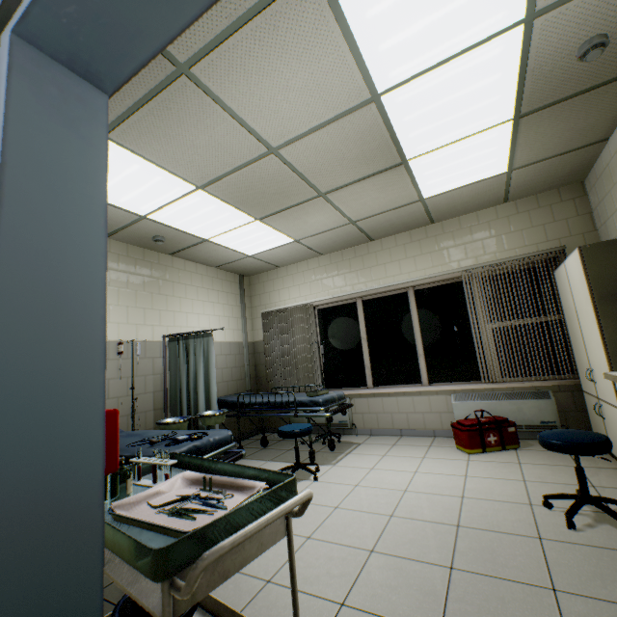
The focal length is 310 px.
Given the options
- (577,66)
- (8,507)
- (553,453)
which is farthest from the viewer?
(553,453)

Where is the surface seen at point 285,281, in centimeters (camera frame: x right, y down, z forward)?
(-47, -55, 636)

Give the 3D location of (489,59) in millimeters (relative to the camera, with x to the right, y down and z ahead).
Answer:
(1286, -1773, 2195)

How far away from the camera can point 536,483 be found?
2.84 meters

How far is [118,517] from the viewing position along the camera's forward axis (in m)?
1.05

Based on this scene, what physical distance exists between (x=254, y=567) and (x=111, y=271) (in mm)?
3957

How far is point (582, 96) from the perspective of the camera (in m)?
2.63

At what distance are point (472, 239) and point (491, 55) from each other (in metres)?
2.90

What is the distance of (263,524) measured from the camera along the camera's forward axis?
0.85 m

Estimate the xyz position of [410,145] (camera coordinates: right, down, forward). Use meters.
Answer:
(1.00, -1.60, 3.02)

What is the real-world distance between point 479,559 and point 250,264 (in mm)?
5264

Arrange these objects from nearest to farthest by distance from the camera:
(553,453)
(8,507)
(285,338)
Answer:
(8,507), (553,453), (285,338)

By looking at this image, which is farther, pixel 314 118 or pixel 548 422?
pixel 548 422

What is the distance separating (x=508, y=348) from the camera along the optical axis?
4.21 meters

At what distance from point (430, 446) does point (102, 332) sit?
4.51m

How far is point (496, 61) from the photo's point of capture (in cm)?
222

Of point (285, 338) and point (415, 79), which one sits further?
point (285, 338)

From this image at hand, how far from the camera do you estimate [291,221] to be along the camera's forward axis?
14.4 feet

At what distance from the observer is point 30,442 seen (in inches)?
22.6

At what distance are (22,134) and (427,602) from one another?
8.14 ft

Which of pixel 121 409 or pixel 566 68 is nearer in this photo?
pixel 566 68

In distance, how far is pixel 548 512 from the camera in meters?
2.35

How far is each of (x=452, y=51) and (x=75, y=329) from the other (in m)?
2.75
